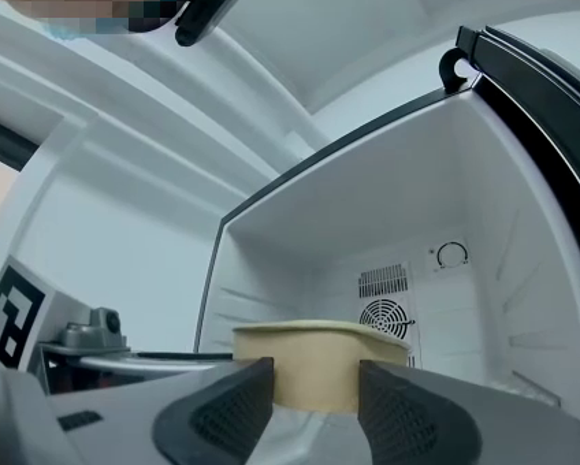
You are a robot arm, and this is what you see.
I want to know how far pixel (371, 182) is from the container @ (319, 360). They're about 209mm apart.
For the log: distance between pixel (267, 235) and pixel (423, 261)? Looks like 264mm.
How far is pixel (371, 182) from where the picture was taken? 235mm.
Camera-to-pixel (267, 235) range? It's 361mm away.
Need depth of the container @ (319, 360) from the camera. Depth: 90mm.
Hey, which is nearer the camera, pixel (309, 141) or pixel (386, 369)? The nearer one is pixel (386, 369).
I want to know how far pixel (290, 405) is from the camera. About 85mm.
